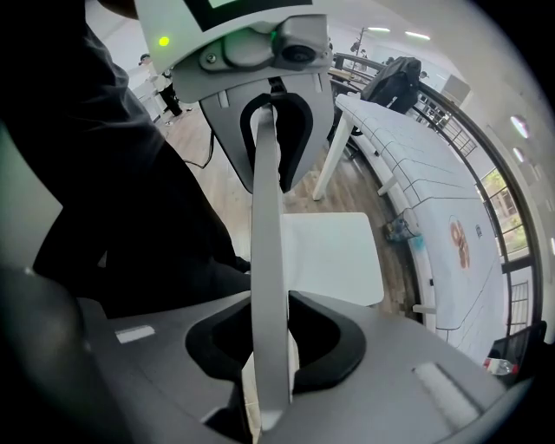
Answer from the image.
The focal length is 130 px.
Q1. What depth does the camera see the surface at x=323, y=183 at in inches?
A1. 34

Q2. What depth does the camera see the surface at x=190, y=140 at in inches?
A2. 54

Q3. What depth does the camera see the surface at x=214, y=173 at in inches?
A3. 45

Q4. What depth does the camera see the surface at x=311, y=187 at in inches?
A4. 43

Q5. What depth does the camera see the surface at x=232, y=216 at in inches?
A5. 38

Q6. What depth does the camera see the surface at x=329, y=201 at in inches?
A6. 41

Q7. How far away from the viewer does the surface at x=368, y=173 sit in inches?
A7. 46

Q8. The surface at x=329, y=201 is how far from the surface at x=214, y=173 in inches?
A8. 43

